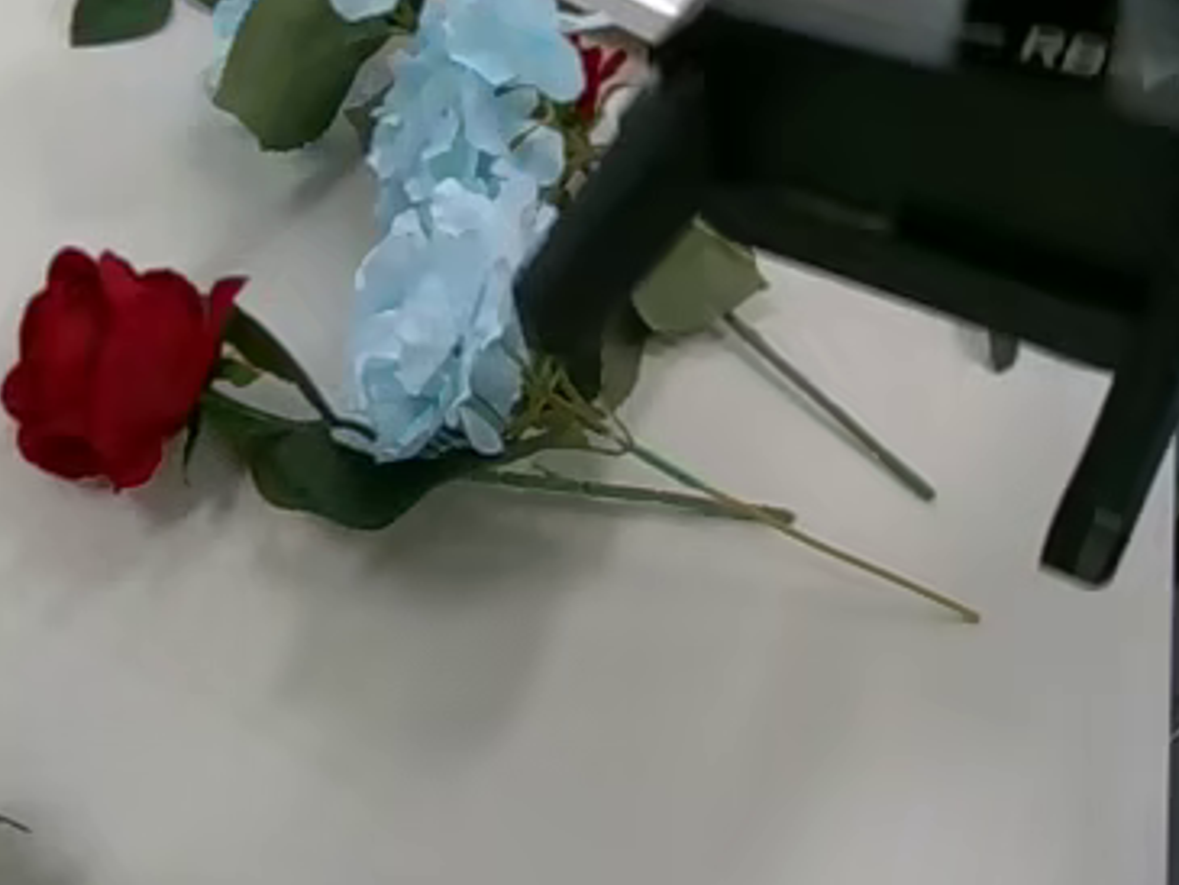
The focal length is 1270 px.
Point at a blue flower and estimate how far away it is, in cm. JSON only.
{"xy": [434, 337], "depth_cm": 42.0}
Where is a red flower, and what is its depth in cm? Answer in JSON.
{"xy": [104, 366], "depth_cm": 41.4}
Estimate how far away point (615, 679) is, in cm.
46.1
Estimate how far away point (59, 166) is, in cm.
56.0
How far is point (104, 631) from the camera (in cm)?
41.6
